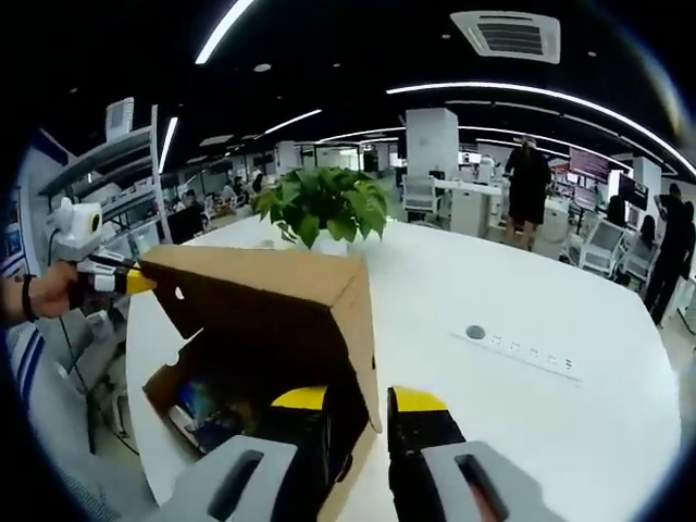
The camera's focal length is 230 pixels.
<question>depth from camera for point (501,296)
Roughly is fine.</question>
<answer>approx. 493 mm</answer>
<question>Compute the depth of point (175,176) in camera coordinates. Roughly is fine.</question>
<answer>approx. 4084 mm</answer>
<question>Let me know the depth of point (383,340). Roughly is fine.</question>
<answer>approx. 400 mm</answer>
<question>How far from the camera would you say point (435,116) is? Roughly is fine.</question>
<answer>approx. 4107 mm</answer>
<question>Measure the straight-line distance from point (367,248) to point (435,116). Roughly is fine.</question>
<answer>approx. 5193 mm</answer>
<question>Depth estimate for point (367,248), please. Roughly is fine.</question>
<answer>approx. 808 mm</answer>
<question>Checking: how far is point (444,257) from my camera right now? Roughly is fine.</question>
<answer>approx. 712 mm</answer>
